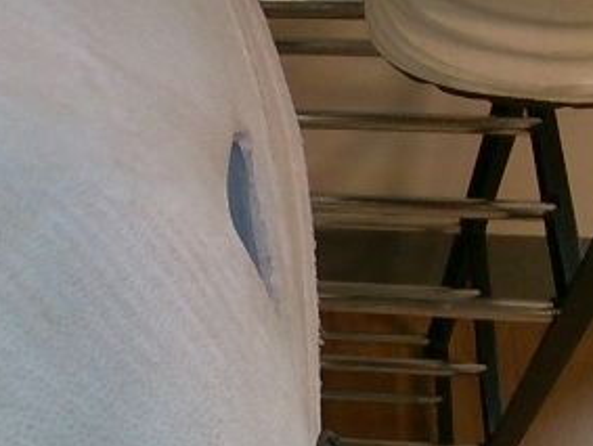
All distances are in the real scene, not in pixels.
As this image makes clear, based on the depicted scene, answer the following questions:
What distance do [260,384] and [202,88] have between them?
0.031m

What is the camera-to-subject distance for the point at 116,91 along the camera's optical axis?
7.2 centimetres

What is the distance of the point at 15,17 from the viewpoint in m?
0.071

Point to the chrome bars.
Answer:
(413, 210)

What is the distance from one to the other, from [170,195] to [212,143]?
1.2 centimetres

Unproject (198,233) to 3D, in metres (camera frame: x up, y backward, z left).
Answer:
(-0.001, -0.071, 0.008)

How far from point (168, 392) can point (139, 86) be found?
2.8cm

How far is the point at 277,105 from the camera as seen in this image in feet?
0.349

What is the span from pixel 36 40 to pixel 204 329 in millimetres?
28

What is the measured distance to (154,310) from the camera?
0.211 feet

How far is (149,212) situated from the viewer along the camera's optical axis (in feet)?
0.221

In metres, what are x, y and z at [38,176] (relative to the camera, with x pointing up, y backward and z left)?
(0.004, -0.063, 0.020)

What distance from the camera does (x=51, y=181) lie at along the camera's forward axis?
0.064 m

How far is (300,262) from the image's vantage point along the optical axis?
3.89 inches

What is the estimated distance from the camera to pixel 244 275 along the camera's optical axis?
76 mm
